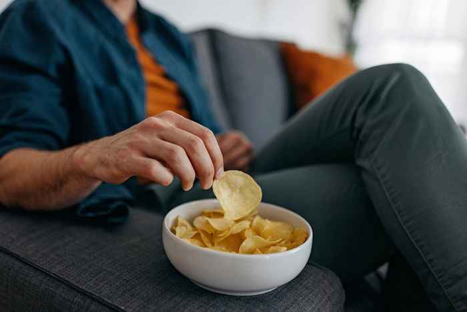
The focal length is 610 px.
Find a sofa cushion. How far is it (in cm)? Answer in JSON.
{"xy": [252, 83], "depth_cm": 167.1}
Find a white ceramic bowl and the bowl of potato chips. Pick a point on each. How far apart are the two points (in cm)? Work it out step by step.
White ceramic bowl: at (231, 263), depth ≈ 62.8 cm
Bowl of potato chips: at (237, 239), depth ≈ 69.6 cm
Difference across the image ≈ 1.7 cm
Depth difference = 69.6 − 62.8 = 6.8 cm
Straight-line distance = √(difference across the image² + depth difference²) = √(1.7² + 6.8²) = 7.0 cm
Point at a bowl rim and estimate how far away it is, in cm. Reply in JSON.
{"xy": [241, 254], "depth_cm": 62.7}
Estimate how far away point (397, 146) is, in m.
0.806
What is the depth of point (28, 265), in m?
0.725
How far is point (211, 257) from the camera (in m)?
0.630
